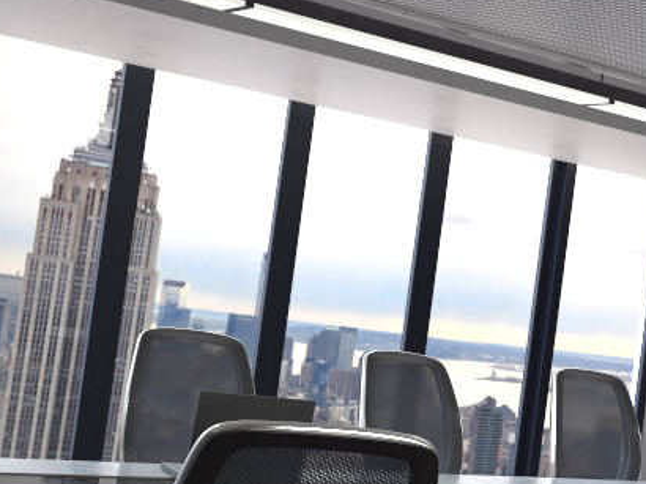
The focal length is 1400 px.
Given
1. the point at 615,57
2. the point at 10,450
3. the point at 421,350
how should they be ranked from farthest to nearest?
the point at 421,350 → the point at 10,450 → the point at 615,57

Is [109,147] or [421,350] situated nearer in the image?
[109,147]

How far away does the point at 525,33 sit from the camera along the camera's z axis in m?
4.68

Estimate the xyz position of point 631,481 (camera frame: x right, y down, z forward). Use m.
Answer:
(1.26, 0.98, 5.62)

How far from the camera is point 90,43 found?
7.86 m

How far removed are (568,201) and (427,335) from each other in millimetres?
1572

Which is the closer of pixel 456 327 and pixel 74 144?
pixel 74 144

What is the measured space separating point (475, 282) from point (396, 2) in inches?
227

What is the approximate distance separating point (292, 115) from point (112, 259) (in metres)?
1.53

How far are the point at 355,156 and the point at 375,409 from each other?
4363 millimetres

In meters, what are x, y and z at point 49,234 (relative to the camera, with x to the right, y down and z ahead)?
(-1.59, -0.04, 8.45)

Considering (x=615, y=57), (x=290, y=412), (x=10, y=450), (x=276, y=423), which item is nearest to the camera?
(x=276, y=423)

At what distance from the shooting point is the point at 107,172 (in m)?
8.63

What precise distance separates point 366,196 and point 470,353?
146 cm

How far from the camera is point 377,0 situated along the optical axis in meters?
4.52

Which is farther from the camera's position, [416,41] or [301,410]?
[416,41]

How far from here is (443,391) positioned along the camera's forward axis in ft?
18.2

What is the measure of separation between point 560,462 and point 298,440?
400 centimetres

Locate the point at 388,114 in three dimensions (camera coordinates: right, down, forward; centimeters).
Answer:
(42, -82, 900)

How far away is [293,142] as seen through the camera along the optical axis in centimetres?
926

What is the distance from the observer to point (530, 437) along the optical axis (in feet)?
34.1

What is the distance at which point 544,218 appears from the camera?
34.2 feet

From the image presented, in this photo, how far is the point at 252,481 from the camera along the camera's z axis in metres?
2.24
